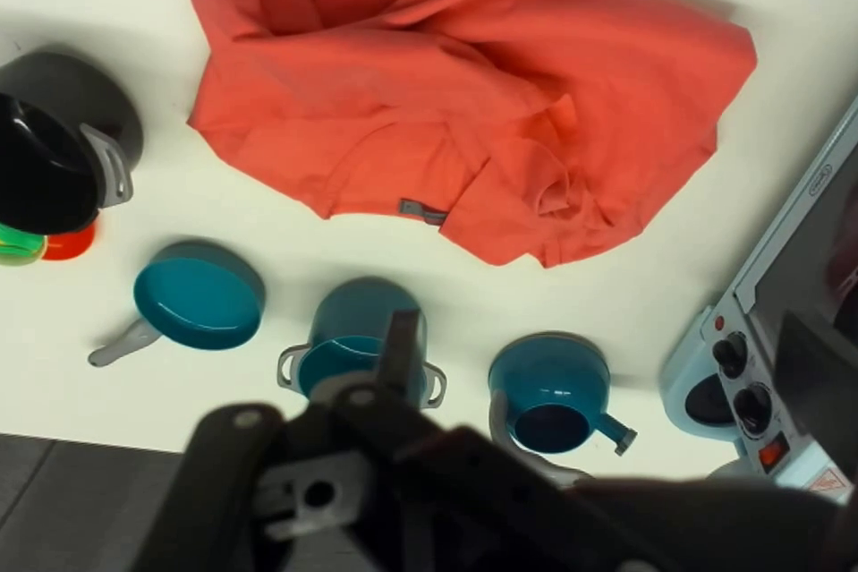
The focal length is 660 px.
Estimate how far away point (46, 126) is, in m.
0.516
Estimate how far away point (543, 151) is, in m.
0.498
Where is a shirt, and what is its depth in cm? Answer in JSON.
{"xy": [465, 79], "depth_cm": 43.0}
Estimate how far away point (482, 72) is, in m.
0.434
